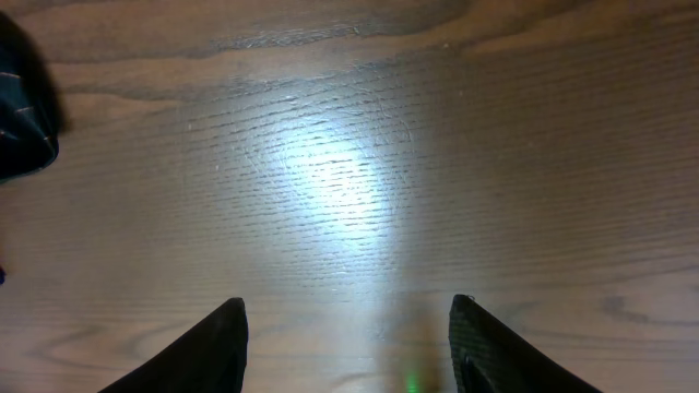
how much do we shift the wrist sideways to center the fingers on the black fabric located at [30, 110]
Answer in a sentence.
The arm's lateral step to align the jaws with the black fabric located at [30, 110] is 0.16 metres to the left.
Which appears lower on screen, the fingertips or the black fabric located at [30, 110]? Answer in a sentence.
The fingertips are lower in the shot.
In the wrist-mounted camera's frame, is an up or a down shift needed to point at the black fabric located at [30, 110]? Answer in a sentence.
The gripper, to aim squarely at the black fabric located at [30, 110], must move in the image up.
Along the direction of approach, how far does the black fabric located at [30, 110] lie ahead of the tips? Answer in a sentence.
In the pointing direction, the distance still to close between the jaws and the black fabric located at [30, 110] is 0.11 metres.
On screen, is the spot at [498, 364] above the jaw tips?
No.
